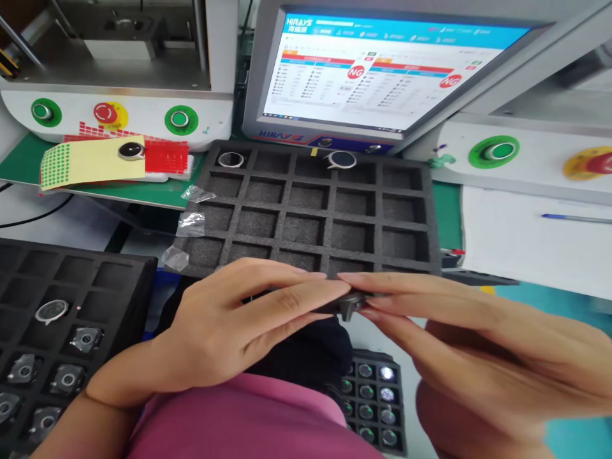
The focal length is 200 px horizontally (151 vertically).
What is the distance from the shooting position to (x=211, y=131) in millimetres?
318

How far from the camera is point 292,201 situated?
35.0 centimetres

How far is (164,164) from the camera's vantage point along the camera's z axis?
0.29 m

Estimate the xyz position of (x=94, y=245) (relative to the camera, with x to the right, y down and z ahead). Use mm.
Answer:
(-768, 83, 536)

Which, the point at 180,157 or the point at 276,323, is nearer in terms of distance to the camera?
the point at 276,323

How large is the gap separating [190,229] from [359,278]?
219 mm

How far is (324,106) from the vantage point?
334 millimetres

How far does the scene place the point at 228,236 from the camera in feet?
0.89

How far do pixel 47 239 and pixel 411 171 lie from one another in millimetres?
902

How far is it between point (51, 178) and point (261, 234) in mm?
394

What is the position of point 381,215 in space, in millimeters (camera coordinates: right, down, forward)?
(97, -27, 368)

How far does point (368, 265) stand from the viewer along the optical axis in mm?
339

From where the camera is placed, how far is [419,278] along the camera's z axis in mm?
145

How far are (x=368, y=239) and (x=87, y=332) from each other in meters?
0.48

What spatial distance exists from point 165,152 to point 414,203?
420 mm

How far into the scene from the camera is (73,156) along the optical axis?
0.23 meters

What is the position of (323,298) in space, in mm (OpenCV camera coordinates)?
(7, 45, 112)

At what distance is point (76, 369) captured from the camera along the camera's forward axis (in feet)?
0.66

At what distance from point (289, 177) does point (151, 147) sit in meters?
0.25
